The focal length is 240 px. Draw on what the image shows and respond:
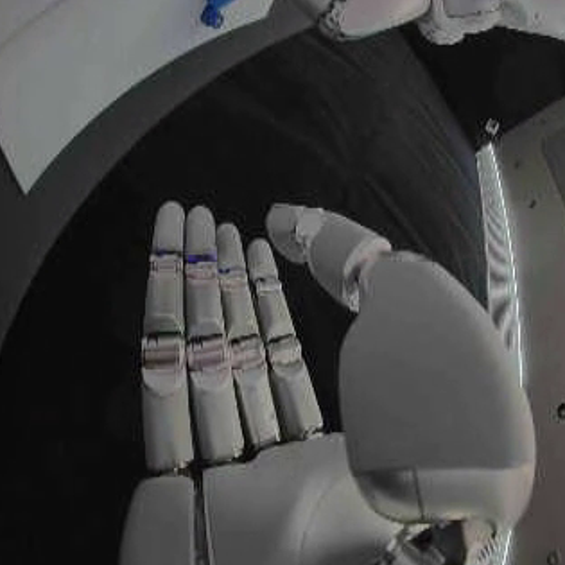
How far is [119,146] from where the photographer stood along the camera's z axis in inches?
10.26

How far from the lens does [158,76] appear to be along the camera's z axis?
0.244 meters

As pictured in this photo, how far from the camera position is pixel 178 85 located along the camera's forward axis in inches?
11.70

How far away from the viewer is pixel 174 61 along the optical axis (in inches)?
9.90

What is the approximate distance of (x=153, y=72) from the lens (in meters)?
0.229

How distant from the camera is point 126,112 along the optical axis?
234 mm
